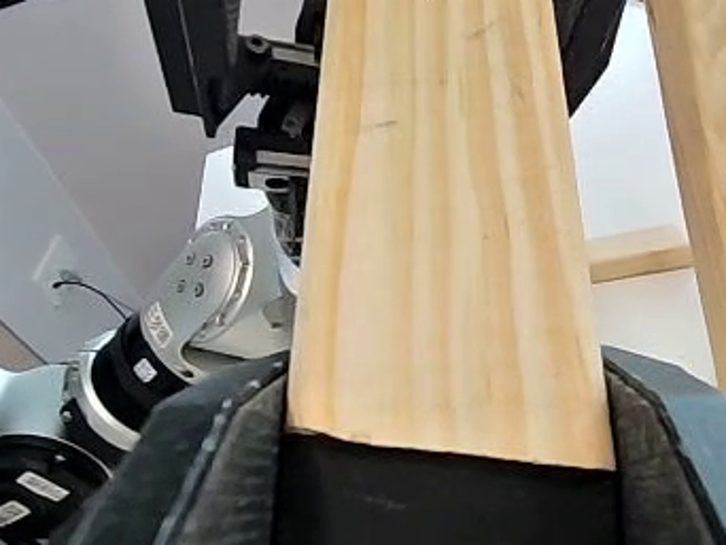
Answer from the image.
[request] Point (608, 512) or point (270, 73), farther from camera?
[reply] point (270, 73)
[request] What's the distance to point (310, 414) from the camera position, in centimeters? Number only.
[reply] 9
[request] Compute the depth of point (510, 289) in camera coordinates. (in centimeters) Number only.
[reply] 10
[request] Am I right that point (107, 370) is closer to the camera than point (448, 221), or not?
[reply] No.
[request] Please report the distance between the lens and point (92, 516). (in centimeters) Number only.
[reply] 6
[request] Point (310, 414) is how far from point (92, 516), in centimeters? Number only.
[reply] 3
